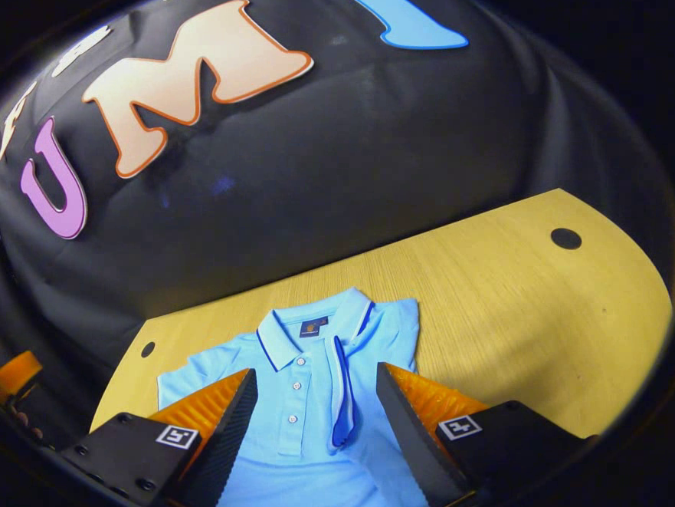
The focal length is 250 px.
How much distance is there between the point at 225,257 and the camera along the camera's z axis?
0.394 meters

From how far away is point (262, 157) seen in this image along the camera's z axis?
0.310 metres

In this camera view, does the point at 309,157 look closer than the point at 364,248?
Yes

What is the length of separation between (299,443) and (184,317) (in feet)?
1.309

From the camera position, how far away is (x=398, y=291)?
306mm

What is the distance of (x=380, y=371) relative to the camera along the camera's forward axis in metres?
0.131

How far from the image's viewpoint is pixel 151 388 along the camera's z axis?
26.3 cm

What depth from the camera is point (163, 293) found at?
43.2 cm

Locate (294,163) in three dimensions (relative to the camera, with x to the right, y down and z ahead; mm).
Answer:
(-57, -144, 322)

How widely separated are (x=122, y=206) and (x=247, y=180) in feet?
0.838

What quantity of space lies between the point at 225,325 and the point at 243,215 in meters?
0.210

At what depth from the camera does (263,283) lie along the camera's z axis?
0.433 m

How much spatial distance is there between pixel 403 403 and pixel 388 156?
1.111ft

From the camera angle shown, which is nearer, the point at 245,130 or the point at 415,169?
the point at 245,130

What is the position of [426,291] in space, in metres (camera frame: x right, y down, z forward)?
(0.110, 0.051, 0.286)

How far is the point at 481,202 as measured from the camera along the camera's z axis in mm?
382

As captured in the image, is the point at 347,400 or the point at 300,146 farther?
the point at 300,146

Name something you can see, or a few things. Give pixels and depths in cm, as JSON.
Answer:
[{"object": "shirt", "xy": [313, 413], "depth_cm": 19.2}, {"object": "desk", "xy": [511, 314], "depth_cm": 20.6}]
